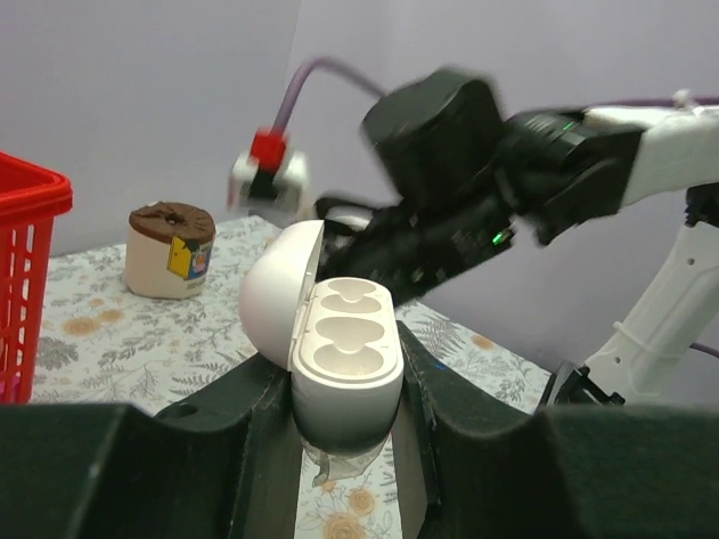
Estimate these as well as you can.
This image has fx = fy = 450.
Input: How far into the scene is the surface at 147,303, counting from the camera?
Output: Maybe 64.2 centimeters.
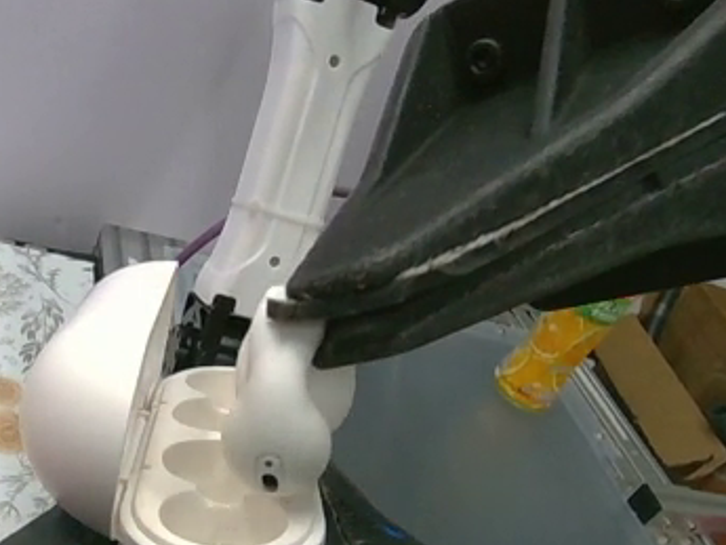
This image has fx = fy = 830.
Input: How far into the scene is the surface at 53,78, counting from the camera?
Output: Maybe 68.3 centimeters.
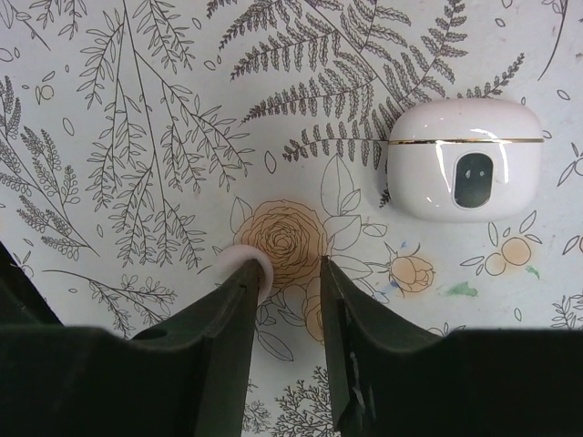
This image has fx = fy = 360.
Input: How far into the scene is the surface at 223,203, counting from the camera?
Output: Maybe 15.5 centimeters.
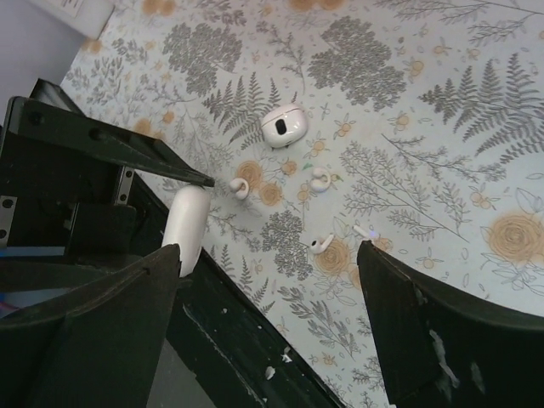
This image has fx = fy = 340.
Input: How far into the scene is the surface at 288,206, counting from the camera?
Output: Maybe 39.9 centimeters.
